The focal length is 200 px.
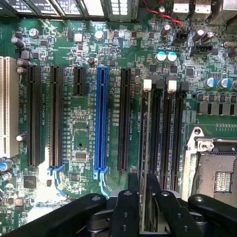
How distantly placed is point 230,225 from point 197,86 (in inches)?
4.80

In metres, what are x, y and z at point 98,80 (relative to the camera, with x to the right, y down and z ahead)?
(-0.017, -0.033, 0.169)

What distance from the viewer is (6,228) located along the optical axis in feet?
0.619

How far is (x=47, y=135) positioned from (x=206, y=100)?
149 mm

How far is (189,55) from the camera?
0.565 ft

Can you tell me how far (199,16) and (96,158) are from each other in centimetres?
15.0

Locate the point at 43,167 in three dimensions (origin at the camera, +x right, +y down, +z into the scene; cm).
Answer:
(-7.0, 4.6, 18.4)

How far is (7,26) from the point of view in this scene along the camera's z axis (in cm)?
17.7

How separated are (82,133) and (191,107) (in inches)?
4.07

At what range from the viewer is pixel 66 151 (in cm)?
18.3

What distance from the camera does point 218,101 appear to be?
173 mm

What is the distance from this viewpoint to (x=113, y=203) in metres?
0.104

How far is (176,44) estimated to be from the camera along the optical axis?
0.565 feet

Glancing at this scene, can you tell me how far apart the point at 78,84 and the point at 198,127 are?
0.115m

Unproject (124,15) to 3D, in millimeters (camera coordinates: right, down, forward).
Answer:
(5, -85, 161)

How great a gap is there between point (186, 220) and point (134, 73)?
0.422 ft

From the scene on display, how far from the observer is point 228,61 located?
171 millimetres

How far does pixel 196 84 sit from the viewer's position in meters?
0.173
